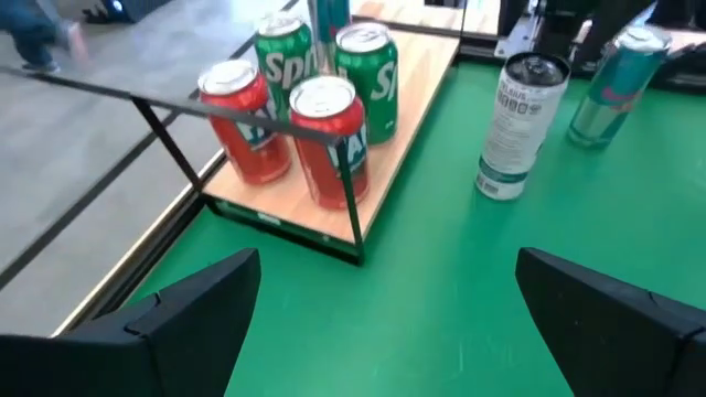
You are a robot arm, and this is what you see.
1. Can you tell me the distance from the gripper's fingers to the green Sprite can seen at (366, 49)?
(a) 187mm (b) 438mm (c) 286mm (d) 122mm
c
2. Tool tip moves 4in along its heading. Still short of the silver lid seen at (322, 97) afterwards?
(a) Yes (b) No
a
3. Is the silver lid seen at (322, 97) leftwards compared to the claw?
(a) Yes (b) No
a
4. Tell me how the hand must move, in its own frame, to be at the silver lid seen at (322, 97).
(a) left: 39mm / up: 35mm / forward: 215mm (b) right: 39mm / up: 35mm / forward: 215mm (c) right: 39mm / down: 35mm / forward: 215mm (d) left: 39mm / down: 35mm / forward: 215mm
a
